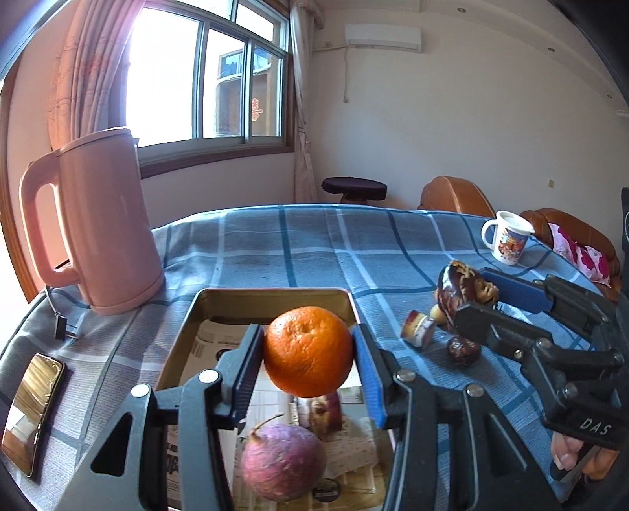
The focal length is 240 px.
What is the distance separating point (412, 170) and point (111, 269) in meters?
2.56

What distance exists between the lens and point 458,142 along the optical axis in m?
1.83

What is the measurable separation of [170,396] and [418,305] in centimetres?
28.6

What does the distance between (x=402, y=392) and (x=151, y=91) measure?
1427 mm

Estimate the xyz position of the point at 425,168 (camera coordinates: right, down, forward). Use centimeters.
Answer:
(120.6, -103.1, 209.9)

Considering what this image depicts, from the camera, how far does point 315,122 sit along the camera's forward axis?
7.345 feet

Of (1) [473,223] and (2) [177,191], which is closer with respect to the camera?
(1) [473,223]

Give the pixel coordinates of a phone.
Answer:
(33, 408)

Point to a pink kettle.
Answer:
[102,224]

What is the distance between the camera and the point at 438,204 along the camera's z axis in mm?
1472

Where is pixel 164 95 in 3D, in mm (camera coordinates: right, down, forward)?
(-758, -917, 850)

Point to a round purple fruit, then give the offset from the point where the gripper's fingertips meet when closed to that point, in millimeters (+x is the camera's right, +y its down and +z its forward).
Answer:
(283,461), offset (-12, 60, -41)

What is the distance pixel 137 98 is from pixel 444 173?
2.60 meters

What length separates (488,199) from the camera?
1957mm

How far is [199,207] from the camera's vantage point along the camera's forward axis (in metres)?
1.27

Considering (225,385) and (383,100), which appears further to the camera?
(383,100)

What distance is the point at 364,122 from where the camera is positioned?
6.878ft

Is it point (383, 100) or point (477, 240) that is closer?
point (477, 240)

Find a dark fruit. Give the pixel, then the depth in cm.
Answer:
(464,349), 18.5 cm

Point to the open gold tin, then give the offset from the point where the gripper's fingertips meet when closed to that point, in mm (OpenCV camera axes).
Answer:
(270, 293), offset (-35, -11, 101)

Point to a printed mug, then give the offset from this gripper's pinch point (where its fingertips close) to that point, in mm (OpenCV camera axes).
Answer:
(509, 241), offset (429, -92, 243)

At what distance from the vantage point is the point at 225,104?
1332 mm

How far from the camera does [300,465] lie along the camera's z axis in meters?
0.09
